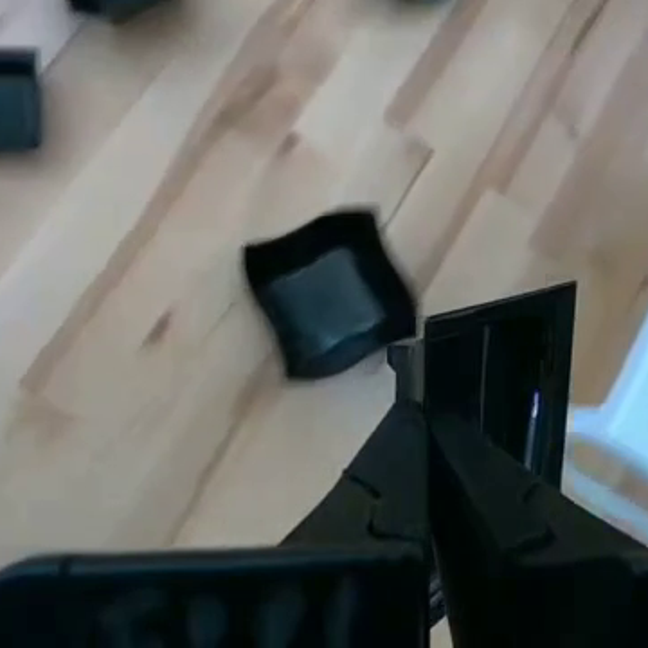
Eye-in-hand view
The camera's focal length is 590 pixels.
1. Set the gripper width for the black square mini plate at [326, 285]: how wide is it? Tell me briefly.
The width of the black square mini plate at [326, 285] is 79 millimetres.
